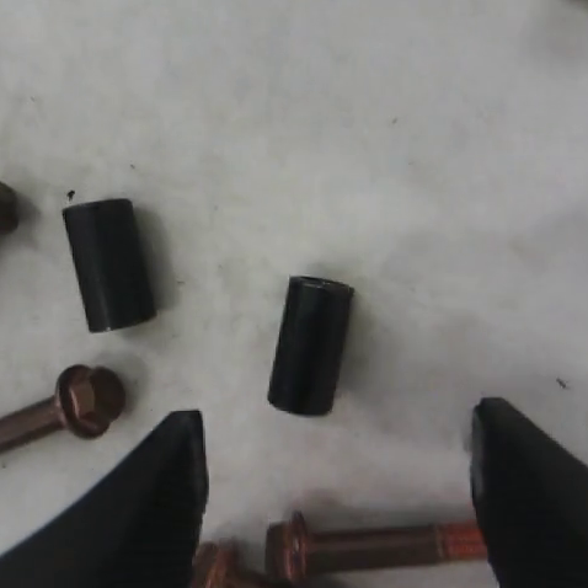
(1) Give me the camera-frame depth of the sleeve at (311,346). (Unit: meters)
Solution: ~0.150 meters.
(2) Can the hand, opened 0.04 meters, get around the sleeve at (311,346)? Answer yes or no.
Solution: Yes.
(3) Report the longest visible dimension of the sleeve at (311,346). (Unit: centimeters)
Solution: ~3.5 centimeters.
